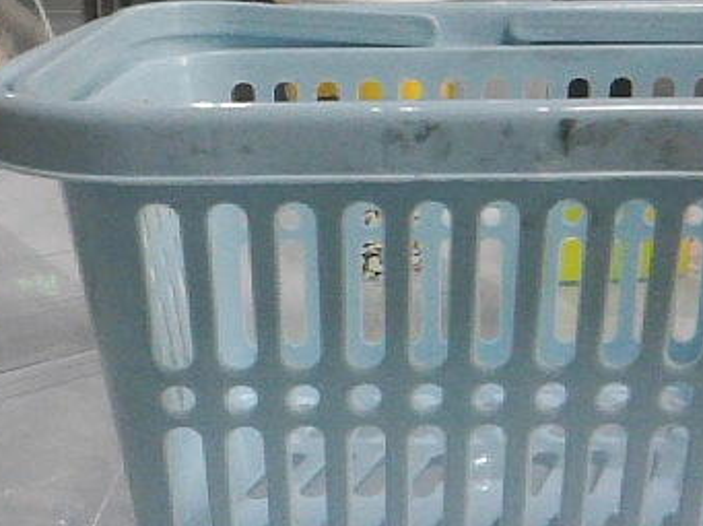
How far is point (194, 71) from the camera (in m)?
0.451
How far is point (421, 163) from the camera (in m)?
0.257
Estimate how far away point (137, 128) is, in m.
0.253
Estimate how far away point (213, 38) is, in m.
0.458
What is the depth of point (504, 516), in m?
0.331
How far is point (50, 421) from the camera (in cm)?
48.3
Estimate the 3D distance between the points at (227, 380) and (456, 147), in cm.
10.4
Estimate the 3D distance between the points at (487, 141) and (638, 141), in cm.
3.8
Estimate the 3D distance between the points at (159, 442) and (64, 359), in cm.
24.7
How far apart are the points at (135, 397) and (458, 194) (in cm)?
11.9
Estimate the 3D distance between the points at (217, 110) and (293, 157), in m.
0.022
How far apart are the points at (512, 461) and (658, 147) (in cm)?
11.2
